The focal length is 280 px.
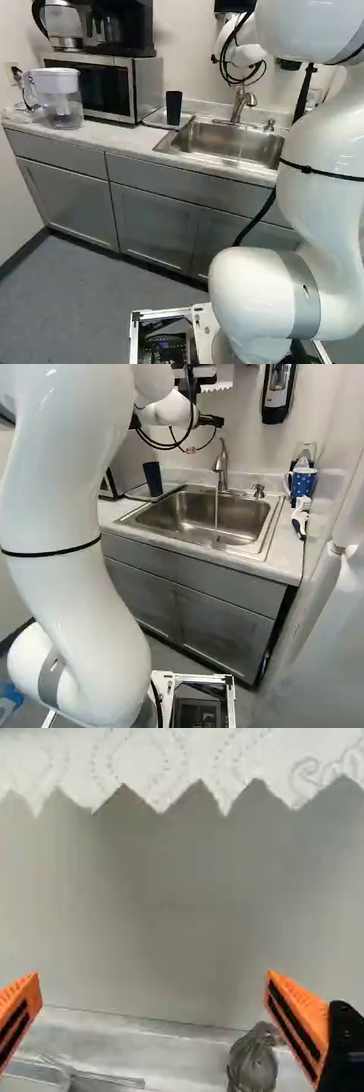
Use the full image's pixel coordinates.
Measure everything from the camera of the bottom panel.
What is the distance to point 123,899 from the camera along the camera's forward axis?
1.117 ft

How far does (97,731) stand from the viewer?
9.3 cm

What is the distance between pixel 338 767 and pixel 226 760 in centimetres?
3.4

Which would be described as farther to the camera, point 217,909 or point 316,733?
point 217,909

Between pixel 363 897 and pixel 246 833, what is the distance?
13.8 cm

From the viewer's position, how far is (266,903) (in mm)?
326

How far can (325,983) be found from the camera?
371 mm

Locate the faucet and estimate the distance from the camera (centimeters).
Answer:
[250, 1086], 28.3 centimeters

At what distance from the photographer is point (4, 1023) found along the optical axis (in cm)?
12.7

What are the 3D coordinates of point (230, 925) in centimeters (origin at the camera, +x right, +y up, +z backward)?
(5.5, -1.8, -34.3)

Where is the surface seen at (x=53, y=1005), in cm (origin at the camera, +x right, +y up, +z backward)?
(-21.6, -16.0, -45.1)

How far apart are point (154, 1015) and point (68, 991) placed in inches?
5.49

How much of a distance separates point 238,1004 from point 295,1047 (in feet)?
0.857

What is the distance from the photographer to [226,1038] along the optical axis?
1.366 ft

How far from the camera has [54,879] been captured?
0.336 meters

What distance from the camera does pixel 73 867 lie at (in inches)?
12.82

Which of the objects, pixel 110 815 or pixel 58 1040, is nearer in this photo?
pixel 110 815

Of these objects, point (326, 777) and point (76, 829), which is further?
point (76, 829)
